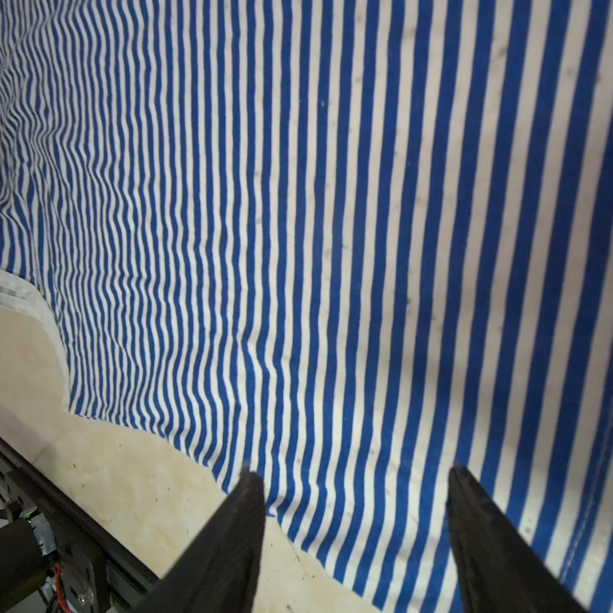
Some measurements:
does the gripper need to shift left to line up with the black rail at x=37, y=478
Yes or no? yes
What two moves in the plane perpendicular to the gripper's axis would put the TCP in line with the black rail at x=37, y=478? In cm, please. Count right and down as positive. [-32.3, 23.0]
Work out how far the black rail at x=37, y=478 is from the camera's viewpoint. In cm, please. 35.1
